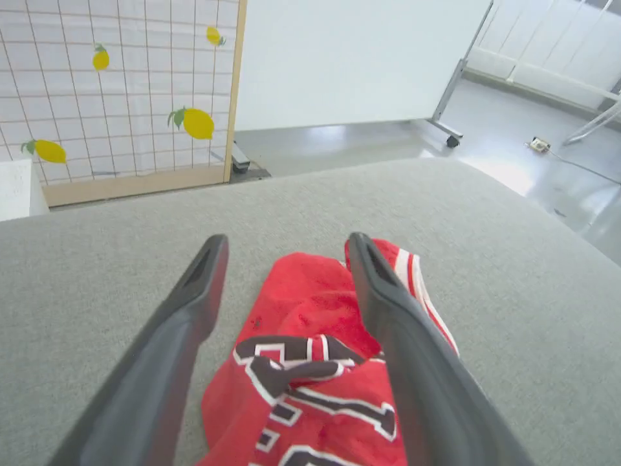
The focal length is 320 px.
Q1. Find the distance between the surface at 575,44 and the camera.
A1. 285.1 cm

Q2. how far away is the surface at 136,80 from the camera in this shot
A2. 63.6 cm

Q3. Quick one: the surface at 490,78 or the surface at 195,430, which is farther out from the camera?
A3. the surface at 490,78

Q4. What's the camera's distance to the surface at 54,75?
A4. 54.4 cm

